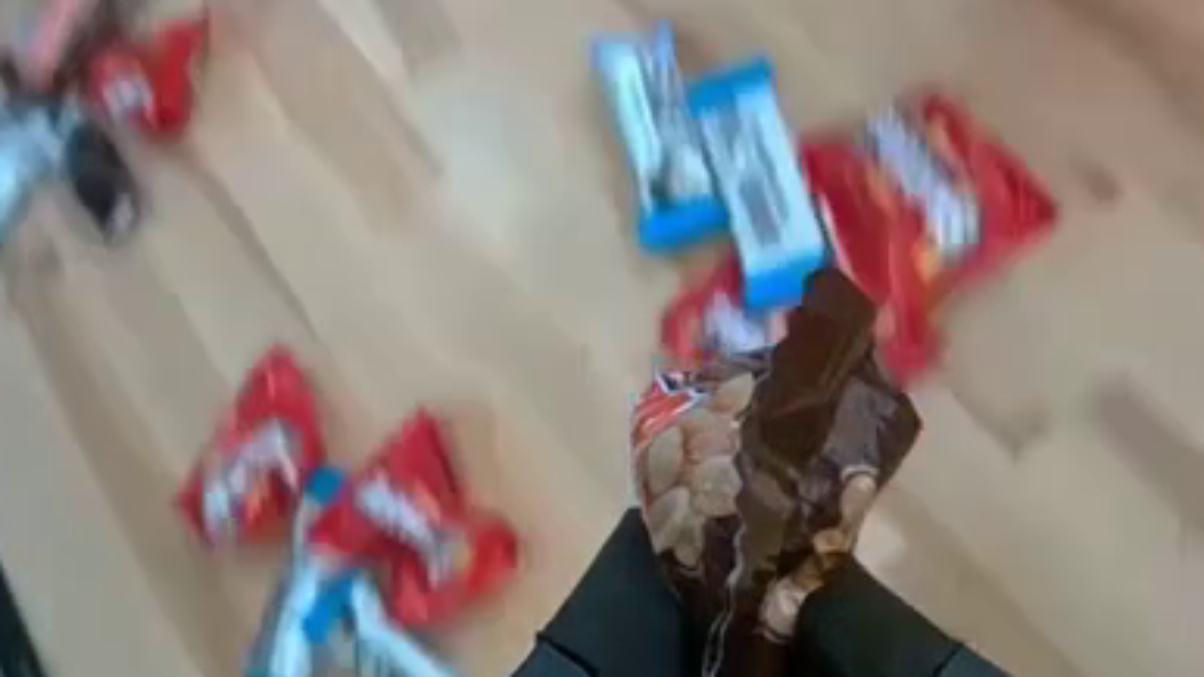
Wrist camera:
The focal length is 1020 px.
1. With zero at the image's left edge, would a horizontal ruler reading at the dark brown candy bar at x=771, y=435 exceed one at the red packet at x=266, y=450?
yes
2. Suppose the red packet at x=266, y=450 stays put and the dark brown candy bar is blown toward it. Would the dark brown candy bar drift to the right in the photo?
no
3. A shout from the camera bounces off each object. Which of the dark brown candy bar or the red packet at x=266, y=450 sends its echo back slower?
the red packet
